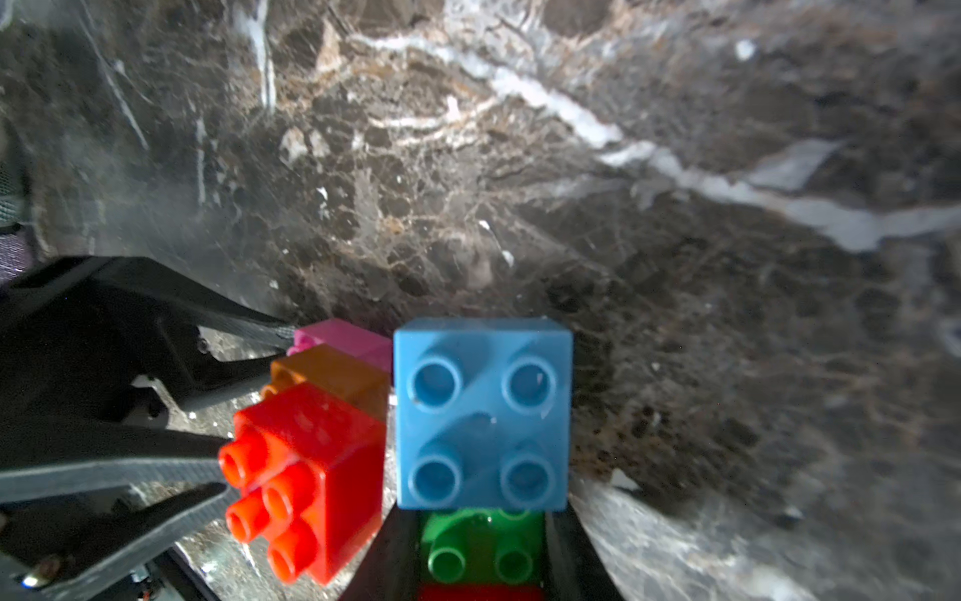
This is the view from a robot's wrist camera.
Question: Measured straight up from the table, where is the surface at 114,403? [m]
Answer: 0.055 meters

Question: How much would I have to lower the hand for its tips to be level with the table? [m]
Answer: 0.025 meters

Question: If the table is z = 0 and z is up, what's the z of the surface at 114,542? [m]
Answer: 0.073 meters

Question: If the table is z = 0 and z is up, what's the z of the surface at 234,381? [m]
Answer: 0.023 meters

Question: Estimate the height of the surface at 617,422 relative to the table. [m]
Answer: 0.000 meters

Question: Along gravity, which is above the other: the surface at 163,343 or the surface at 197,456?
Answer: The surface at 197,456

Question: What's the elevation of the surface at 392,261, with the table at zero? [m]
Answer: 0.000 meters

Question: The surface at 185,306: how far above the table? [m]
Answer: 0.036 meters

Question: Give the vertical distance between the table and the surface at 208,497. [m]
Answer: 0.057 meters

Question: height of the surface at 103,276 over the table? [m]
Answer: 0.050 meters

